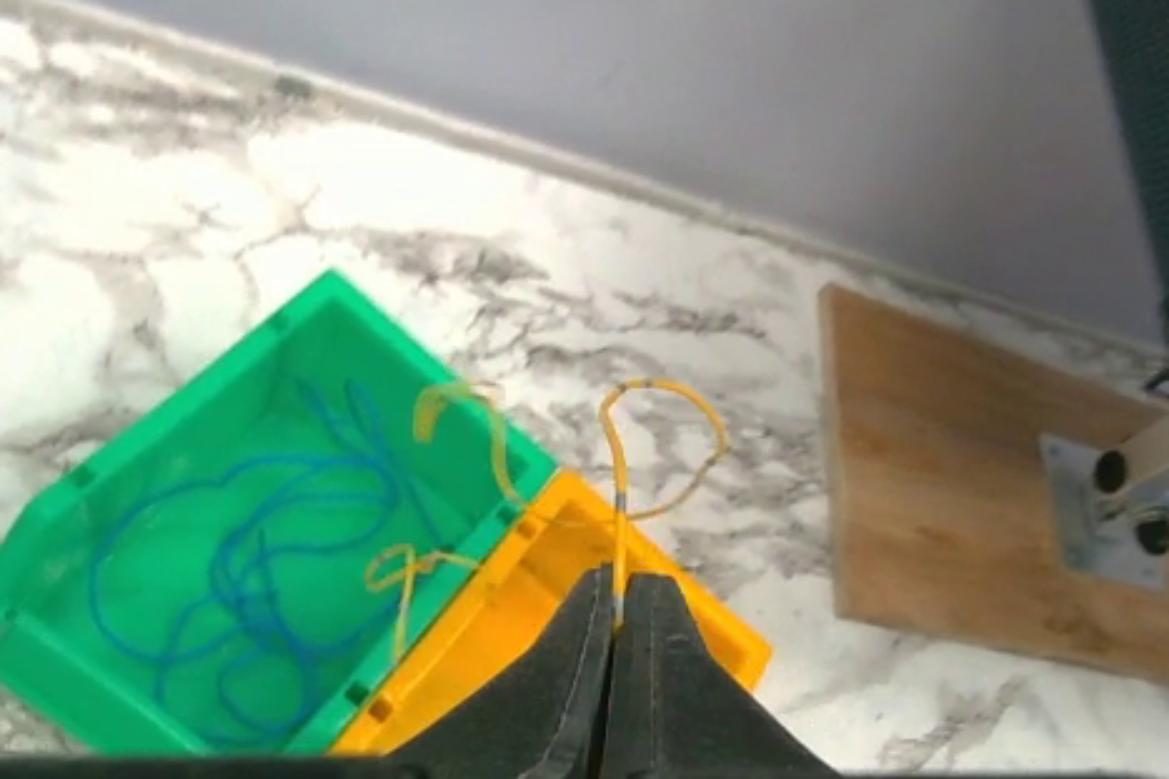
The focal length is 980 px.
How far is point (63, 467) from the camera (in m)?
0.38
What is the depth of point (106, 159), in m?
0.44
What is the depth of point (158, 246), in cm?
43.8
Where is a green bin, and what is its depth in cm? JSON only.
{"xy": [53, 589], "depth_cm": 35.6}
